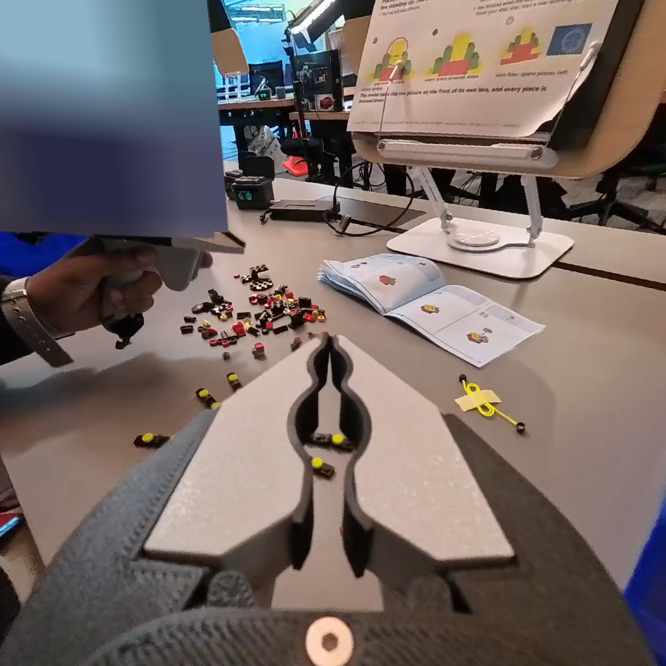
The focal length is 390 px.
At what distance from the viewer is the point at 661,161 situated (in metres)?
1.887

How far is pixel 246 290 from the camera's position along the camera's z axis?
0.532 meters

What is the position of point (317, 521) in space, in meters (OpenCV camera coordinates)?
(-0.010, 0.120, 0.237)

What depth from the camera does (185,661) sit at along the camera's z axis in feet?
0.144

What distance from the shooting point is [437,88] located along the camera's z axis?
0.480 m

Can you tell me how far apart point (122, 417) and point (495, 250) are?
503mm

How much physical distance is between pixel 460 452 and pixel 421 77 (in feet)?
1.728

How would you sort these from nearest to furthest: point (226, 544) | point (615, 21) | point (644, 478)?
1. point (226, 544)
2. point (644, 478)
3. point (615, 21)

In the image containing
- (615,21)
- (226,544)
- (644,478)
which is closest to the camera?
(226,544)

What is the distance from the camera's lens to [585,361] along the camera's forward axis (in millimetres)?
349

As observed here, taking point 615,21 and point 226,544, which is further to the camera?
point 615,21

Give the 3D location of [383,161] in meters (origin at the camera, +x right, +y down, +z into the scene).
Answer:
(0.066, -0.220, 0.539)

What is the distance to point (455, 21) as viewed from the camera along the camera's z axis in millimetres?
468

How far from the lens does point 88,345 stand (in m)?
0.449

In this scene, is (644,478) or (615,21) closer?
(644,478)

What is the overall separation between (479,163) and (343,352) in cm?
41.1

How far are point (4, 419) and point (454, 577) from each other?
1.416 feet

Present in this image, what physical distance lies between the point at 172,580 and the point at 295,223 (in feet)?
2.453

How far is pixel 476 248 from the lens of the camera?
1.842ft

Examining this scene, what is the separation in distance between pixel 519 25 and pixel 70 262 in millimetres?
486

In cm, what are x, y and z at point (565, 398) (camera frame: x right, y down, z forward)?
(18.7, 5.4, 31.2)

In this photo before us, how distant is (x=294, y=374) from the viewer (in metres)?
0.107
